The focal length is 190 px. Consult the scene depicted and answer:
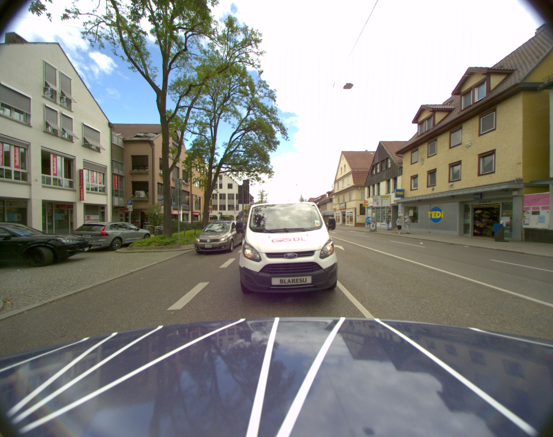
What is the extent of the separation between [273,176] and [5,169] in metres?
19.2

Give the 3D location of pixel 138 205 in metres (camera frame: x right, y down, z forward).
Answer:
(-17.39, -1.85, 24.33)

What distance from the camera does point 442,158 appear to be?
1627 centimetres

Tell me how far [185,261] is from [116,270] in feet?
7.54

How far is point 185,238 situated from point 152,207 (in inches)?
588

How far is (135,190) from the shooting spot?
27.2 meters

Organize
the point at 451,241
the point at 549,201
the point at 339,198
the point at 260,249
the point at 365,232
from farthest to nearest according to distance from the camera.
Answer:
the point at 339,198 > the point at 365,232 > the point at 451,241 > the point at 549,201 > the point at 260,249

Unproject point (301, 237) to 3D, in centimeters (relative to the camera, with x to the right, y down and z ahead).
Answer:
(48, 32, 381)

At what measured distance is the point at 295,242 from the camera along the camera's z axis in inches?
140

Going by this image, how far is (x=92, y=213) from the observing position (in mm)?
21313

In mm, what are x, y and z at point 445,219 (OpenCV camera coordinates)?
(13700, -119, 15815)

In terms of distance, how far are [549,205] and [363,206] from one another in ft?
79.7

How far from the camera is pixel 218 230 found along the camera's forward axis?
11.9 m

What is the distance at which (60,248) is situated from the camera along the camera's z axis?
7.61 metres

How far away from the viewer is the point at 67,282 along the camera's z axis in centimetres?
565

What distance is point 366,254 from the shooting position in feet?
27.4

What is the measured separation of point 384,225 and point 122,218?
34421mm

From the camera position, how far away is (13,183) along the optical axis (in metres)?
13.1

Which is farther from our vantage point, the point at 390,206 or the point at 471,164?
the point at 390,206

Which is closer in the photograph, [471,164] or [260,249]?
[260,249]

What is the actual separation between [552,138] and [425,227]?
9739 millimetres

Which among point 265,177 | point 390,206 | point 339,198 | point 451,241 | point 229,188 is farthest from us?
point 229,188

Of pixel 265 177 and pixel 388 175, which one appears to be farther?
pixel 388 175
